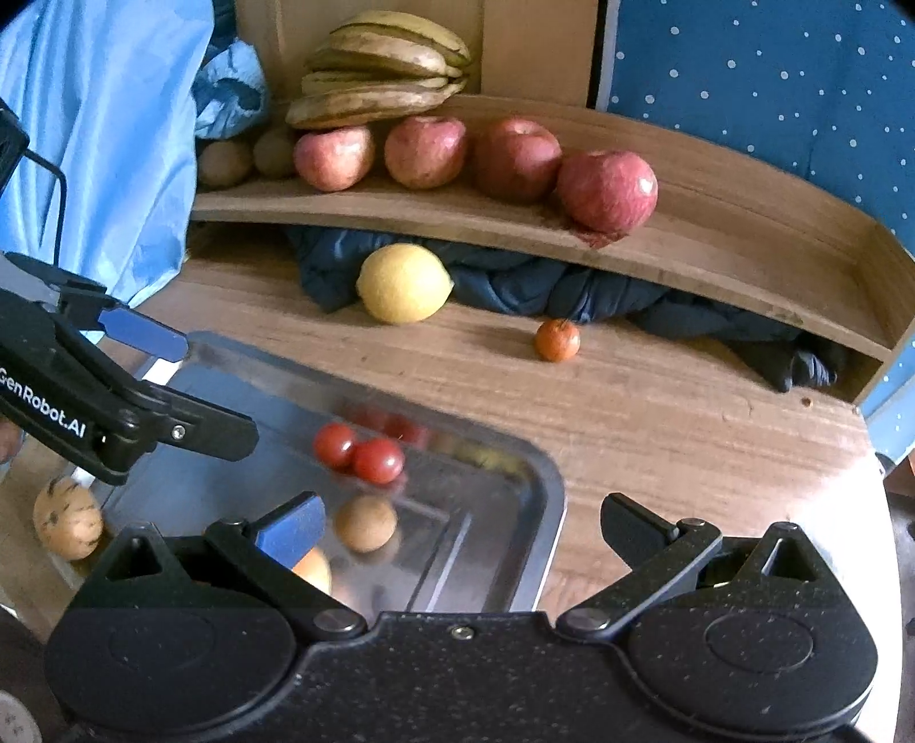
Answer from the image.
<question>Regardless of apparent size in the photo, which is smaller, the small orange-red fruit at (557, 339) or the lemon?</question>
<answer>small orange-red fruit</answer>
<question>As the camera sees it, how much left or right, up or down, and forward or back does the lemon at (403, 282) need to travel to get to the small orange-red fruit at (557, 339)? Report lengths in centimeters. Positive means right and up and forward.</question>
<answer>[10.0, -3.8, 0.0]</answer>
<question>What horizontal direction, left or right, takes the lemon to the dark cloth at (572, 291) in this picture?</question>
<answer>right</answer>
